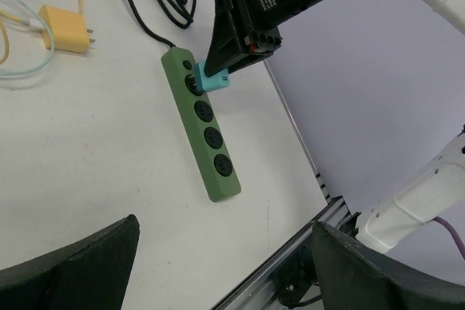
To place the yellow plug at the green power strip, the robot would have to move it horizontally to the right in the image.
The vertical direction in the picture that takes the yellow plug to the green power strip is down.
